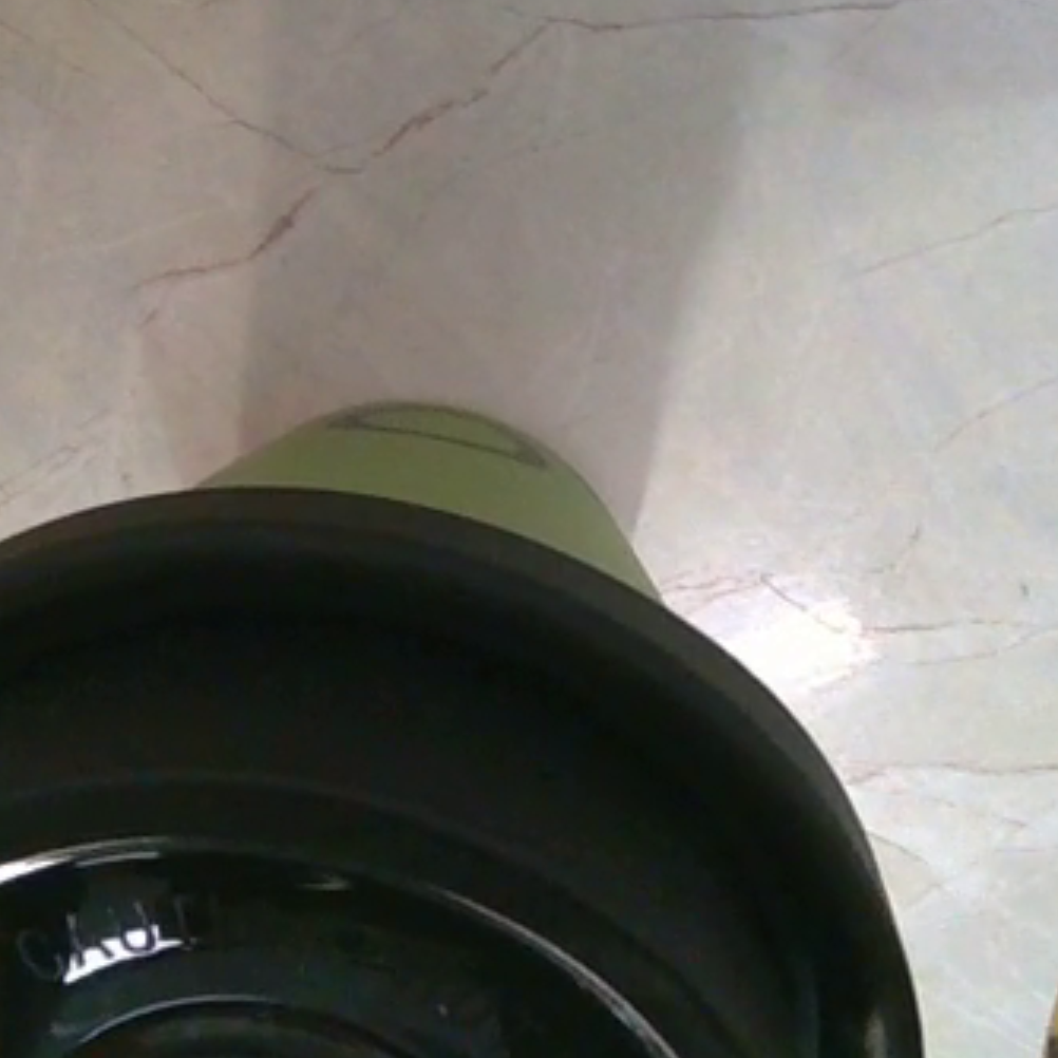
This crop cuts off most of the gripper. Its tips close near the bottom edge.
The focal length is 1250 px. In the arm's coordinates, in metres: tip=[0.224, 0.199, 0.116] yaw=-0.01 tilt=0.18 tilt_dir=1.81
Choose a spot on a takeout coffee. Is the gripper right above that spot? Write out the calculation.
Takeout coffee: at (362, 745)
Going straight down, the gripper lands at: (426, 1031)
Error right in the image: about -0.003 m
Error up in the image: about 0.028 m
Image right, in the arm's axes = (cos(yaw), sin(yaw)) = (cos(-0.01), sin(-0.01)) = (1.000, -0.010)
Image up, in the arm's axes = (-sin(yaw), cos(yaw)) = (0.010, 1.000)
Move = error right * image right + error up * image up = -0.003 * (1.000, -0.010) + 0.028 * (0.010, 1.000) = (-0.003, 0.028) m
Target = tip + move = (0.224, 0.199) + (-0.003, 0.028) = (0.221, 0.227) m
Distance to move = sqrt((-0.003)^2 + 0.028^2) = 0.028 m
Lined up (within 0.02 m)? 0.028 >= 0.02, so no
